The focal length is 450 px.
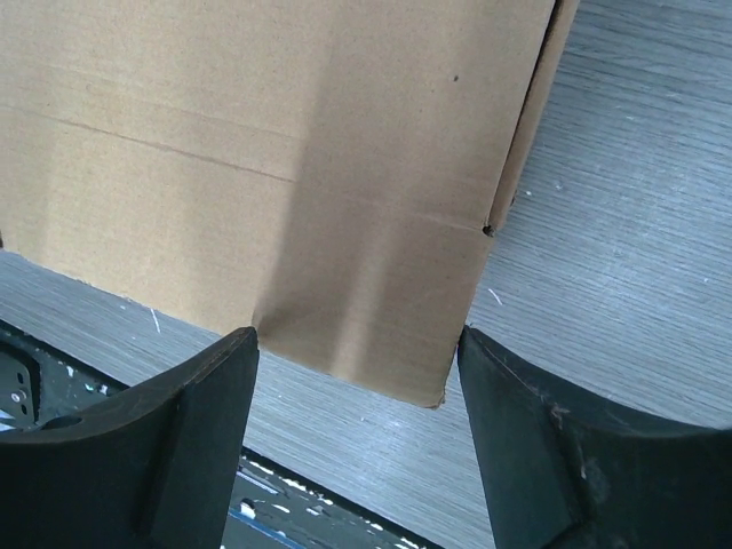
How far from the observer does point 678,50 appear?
15.9 centimetres

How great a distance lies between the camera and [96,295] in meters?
0.31

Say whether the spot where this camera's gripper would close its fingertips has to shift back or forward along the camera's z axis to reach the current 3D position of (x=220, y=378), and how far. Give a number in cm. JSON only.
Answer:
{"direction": "back", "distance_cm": 3.7}

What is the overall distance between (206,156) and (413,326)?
0.09 metres

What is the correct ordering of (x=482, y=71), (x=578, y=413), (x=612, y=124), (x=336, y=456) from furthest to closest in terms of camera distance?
(x=336, y=456)
(x=612, y=124)
(x=482, y=71)
(x=578, y=413)

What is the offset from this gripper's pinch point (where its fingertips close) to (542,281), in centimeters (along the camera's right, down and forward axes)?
(8.6, -1.7, 5.6)

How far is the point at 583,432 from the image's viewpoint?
65 mm

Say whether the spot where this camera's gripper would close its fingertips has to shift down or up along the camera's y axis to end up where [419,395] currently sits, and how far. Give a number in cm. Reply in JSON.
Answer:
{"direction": "down", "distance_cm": 1.9}

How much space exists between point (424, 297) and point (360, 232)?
0.090ft

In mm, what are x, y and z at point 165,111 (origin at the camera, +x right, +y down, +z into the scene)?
(-63, -55, 145)

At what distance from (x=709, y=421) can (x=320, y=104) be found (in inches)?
8.60

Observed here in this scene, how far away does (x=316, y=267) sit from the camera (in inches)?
5.61

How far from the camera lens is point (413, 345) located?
0.14 m

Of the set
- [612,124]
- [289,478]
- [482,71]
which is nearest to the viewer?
[482,71]

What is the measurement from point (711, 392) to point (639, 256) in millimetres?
72

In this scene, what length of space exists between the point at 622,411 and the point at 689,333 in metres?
0.15

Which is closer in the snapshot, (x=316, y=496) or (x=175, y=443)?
(x=175, y=443)

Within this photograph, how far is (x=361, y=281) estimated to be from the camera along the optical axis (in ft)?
0.46

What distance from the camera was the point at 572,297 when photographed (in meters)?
0.20

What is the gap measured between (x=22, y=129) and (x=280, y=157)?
0.10m

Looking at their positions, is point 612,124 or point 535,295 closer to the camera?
point 612,124

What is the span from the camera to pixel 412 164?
0.13m

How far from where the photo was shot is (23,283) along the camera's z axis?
1.089ft

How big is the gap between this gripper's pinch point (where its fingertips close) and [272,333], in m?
0.03

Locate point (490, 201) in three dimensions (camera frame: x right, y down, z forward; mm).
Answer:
(36, -21, 124)

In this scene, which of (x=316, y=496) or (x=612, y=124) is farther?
(x=316, y=496)

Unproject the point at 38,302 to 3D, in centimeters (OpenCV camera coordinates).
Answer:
(-24.2, 1.7, 33.5)
